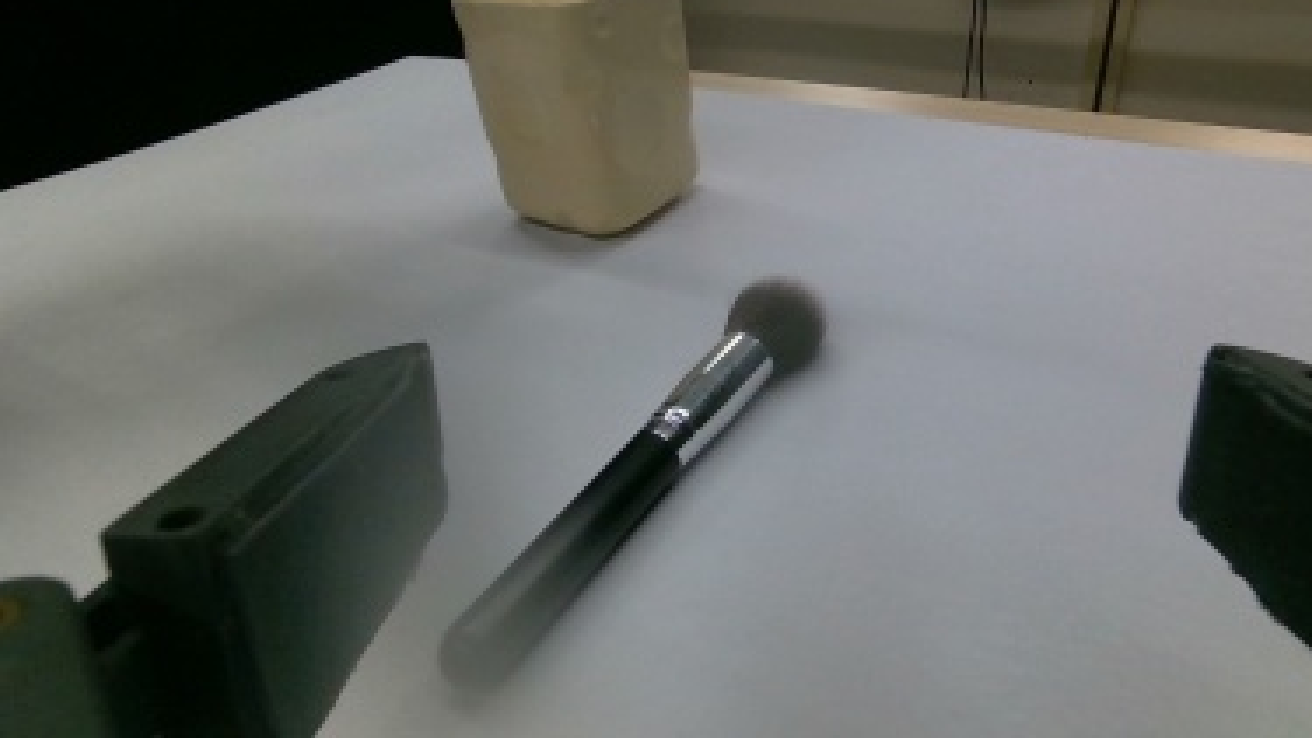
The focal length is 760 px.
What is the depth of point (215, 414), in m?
0.273
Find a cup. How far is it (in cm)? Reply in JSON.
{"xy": [575, 26], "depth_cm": 30.3}
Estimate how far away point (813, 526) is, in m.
0.210
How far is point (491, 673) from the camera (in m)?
0.178
